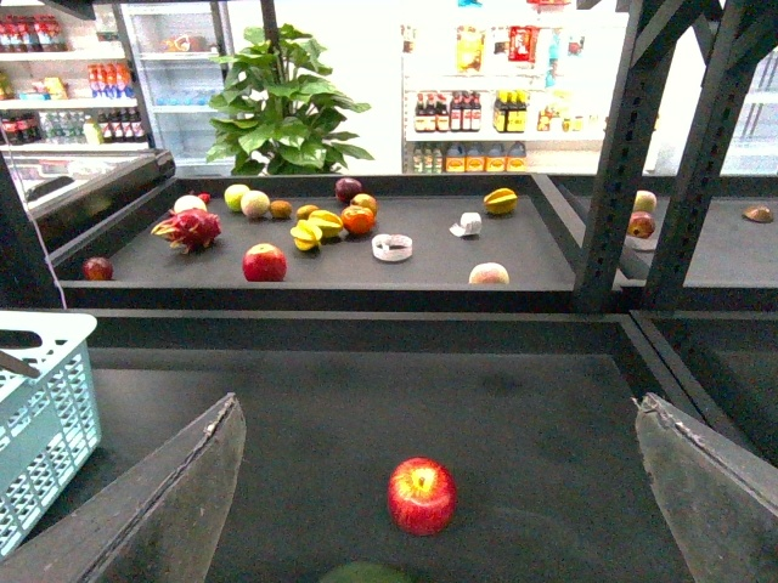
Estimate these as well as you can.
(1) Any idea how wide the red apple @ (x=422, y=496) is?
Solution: 7.5 centimeters
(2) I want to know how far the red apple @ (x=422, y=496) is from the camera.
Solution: 51.7 centimeters
